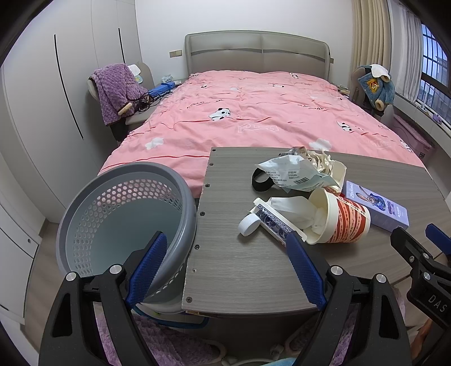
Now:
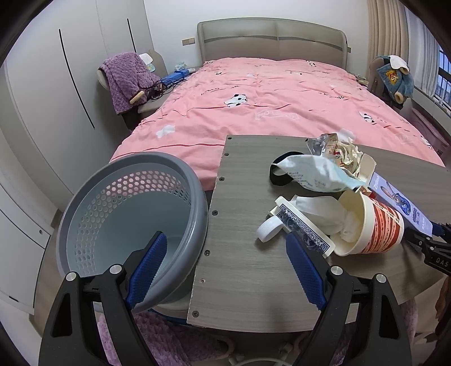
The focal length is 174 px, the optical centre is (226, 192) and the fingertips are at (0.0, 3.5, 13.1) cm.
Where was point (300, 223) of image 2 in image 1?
[275, 220]
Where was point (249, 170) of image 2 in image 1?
[231, 178]
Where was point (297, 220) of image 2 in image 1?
[272, 217]
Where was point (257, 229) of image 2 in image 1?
[238, 225]
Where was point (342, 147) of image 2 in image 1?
[315, 156]
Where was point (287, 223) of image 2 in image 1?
[265, 220]
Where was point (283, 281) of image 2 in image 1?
[262, 268]
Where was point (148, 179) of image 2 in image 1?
[141, 187]
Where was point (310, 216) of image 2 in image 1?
[284, 213]
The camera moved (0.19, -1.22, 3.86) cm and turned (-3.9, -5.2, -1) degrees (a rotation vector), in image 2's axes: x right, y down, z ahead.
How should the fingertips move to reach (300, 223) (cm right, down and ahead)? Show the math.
Match in image 1: (275, 220)
Lens distortion: too large to triangulate
Depth ≈ 17.6 cm
Right of the camera ≈ 8.1 cm
Down from the camera ≈ 3.5 cm
From the fingertips = (right, down, depth) − fingertips = (8.1, 3.5, 17.6) − (0.0, 3.5, 13.1) = (8.1, 0.0, 4.5) cm
Is that point where the fingertips would close? no
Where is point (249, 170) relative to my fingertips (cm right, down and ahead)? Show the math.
Match in image 1: (231, 178)
Lens distortion: small
Corrected for the turn = (231, 178) rotated by (3.9, 5.2, 1) degrees = (247, 166)
Disparity in y = 166 − 170 = -4 px, too small to triangulate
Depth ≈ 26.2 cm
Right of the camera = (x − centre x) × depth ÷ focal length = (249 − 226) × 26.2 ÷ 174 = 3.5 cm
Down from the camera = (y − centre y) × depth ÷ focal length = (170 − 192) × 26.2 ÷ 174 = -3.3 cm
From the fingertips = (right, down, depth) − fingertips = (3.5, -3.3, 26.2) − (0.0, 3.5, 13.1) = (3.5, -6.8, 13.1) cm
Is that point where the fingertips would close? no
